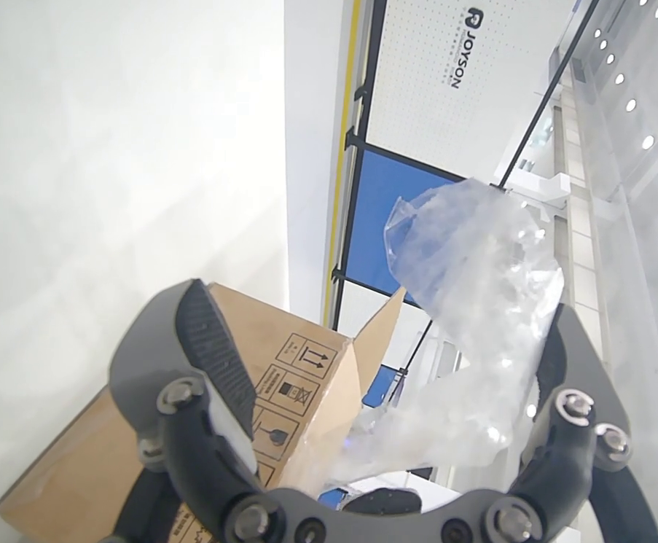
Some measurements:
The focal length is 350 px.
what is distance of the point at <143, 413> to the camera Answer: 0.086m
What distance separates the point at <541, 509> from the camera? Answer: 0.055m
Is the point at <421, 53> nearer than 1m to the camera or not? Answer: no
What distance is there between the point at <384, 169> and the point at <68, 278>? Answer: 2.595m
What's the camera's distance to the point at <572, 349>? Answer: 0.087m
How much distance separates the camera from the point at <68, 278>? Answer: 0.237m
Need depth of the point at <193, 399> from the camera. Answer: 0.084m
